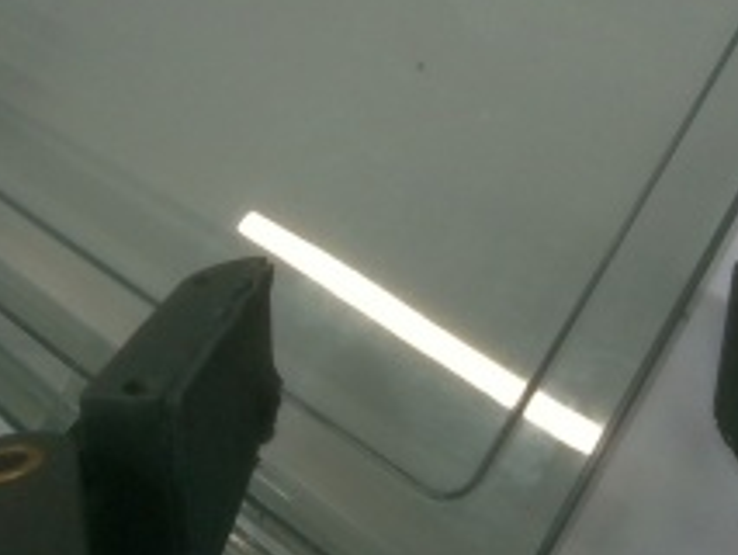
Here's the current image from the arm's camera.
### For the spot at [538, 237] and the spot at [230, 480], how much farther from the camera is the first?
[A] 0.7 in
[B] 1.8 in
[C] 1.1 in
[B] 1.8 in

### With the spot at [604, 175] as zero, what's the depth of the lid @ [351, 102]?
[A] 1.7 in
[B] 0.4 in
[C] 0.8 in
[D] 3.5 in
[C] 0.8 in

### How far does the camera sit from the spot at [517, 220]?
[A] 5.0 in
[B] 7.2 in
[A] 5.0 in

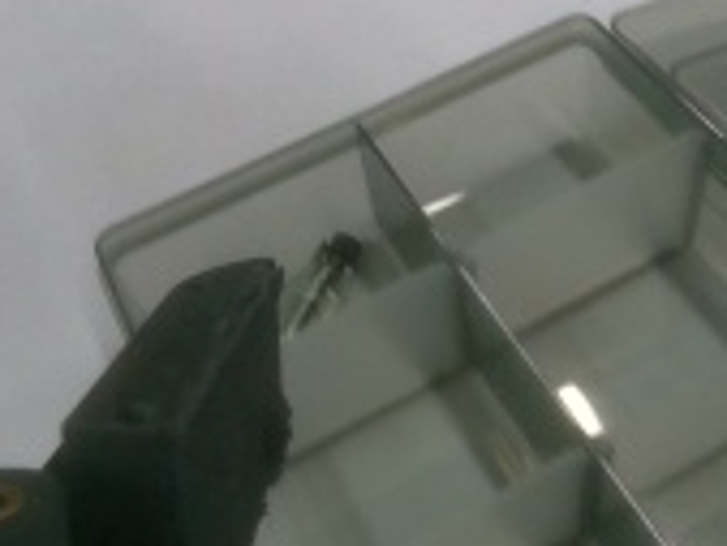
### For the spot at [402, 105] and the spot at [600, 496], how much farther from the camera is the first?
[A] 2.0 in
[B] 1.1 in
[A] 2.0 in

### With the spot at [105, 505] as zero, what's the depth of the screw @ [324, 268]?
[A] 66.1 in
[B] 30.8 in
[C] 14.4 in
[D] 6.7 in
[D] 6.7 in

### How far does the camera sit from the spot at [651, 242]?
[A] 5.2 in
[B] 8.7 in
[B] 8.7 in

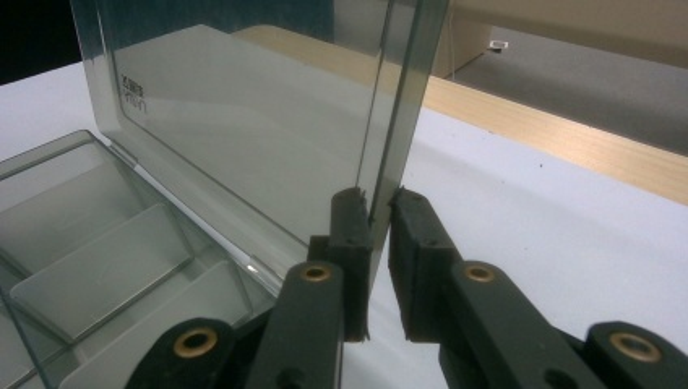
### For the spot at [60, 146] and the spot at [39, 373], how much farther from the camera is the first?
[A] 0.6 in
[B] 4.8 in
[C] 2.4 in
[D] 1.2 in
[C] 2.4 in

### With the spot at [437, 279] as zero, what's the depth of the spot at [614, 120]?
[A] 57.6 in
[B] 118.4 in
[A] 57.6 in

### How far does the camera sit from the spot at [211, 42]?
[A] 0.6 in
[B] 2.4 in
[C] 4.6 in
[D] 1.2 in
[C] 4.6 in

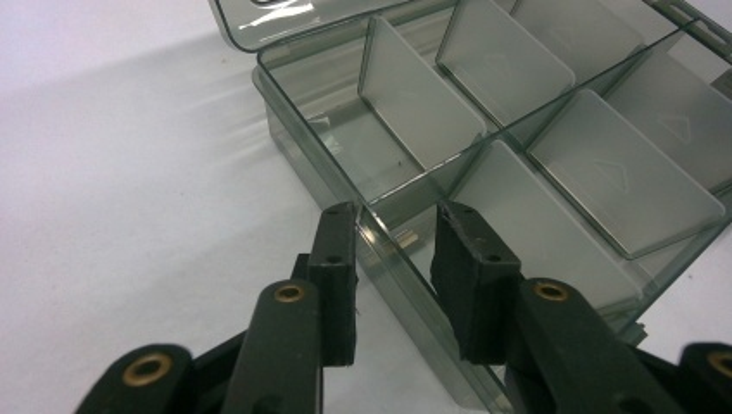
### For the spot at [227, 254] and the spot at [306, 319], how much farther from the camera is the first?
[A] 1.5 in
[B] 2.8 in
[C] 9.9 in
[D] 5.2 in
[D] 5.2 in

### How far does the camera sit from the spot at [156, 95]?
[A] 5.7 in
[B] 23.5 in
[C] 11.6 in
[D] 47.7 in
[C] 11.6 in

